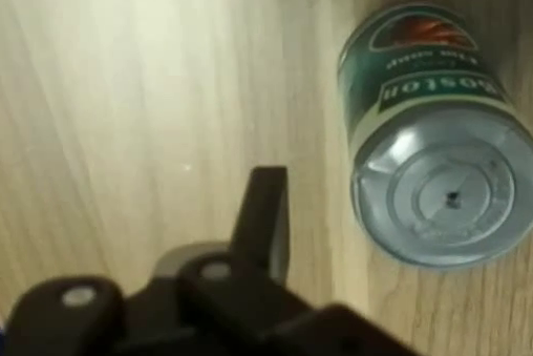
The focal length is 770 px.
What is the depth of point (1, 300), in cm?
26.5
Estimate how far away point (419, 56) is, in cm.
19.0
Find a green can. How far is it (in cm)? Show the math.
Location: (446, 137)
Opposite edges: (350, 188), (505, 93)
Size in pixels = √((505 − 350)² + (188 − 93)²) = 182 px
True size ≈ 4.1 cm
Distance = focal length × true size / size in pixels = 770 × 4.1 / 182 = 17.3 cm
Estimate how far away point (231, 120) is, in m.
0.24
